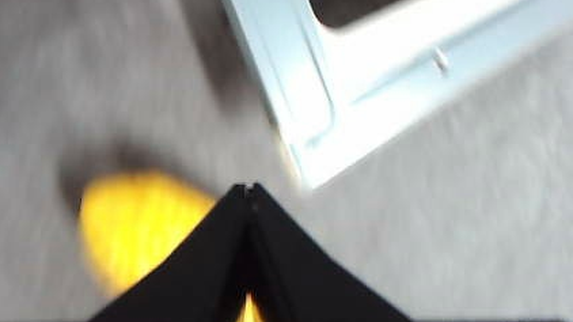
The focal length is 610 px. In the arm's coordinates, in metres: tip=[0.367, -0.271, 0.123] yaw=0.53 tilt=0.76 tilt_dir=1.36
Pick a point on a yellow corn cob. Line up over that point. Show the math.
Yellow corn cob: at (136, 223)
Spot straight below the gripper: (114, 215)
Offset right in the picture: about 0.007 m
Offset up in the picture: about -0.003 m
Picture right, in the arm's axes = (cos(yaw), sin(yaw)) = (cos(0.53), sin(0.53)) = (0.863, 0.506)
Picture up, in the arm's axes = (-sin(yaw), cos(yaw)) = (-0.506, 0.863)
Move = offset right * picture right + offset up * picture up = 0.007 * (0.863, 0.506) + (-0.003) * (-0.506, 0.863) = (0.008, 0.001) m
Goal = tip + move = (0.367, -0.271) + (0.008, 0.001) = (0.375, -0.270) m
Distance to move = sqrt(0.008^2 + 0.001^2) = 0.008 m
Lined up before the move (within 0.02 m)? 0.008 < 0.02, so yes
